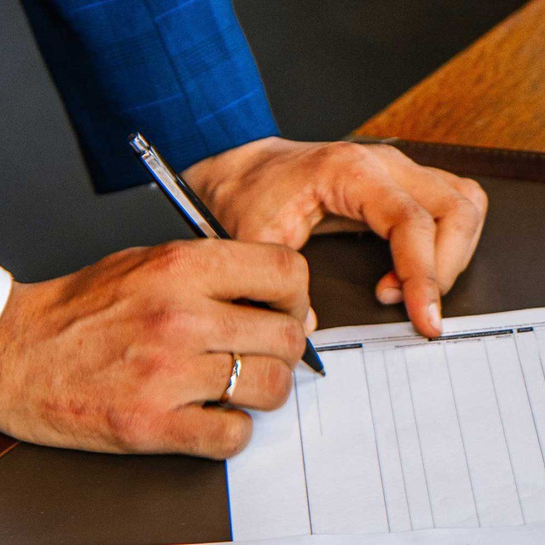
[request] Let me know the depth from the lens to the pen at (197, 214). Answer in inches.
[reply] 19.1 inches
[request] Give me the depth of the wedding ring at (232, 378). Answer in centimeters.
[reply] 46.8 centimeters
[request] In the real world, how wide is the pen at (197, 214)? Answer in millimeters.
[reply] 9 millimeters
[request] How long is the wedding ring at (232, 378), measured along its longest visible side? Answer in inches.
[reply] 0.8 inches
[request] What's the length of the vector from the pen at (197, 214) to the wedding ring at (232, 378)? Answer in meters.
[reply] 0.068 meters
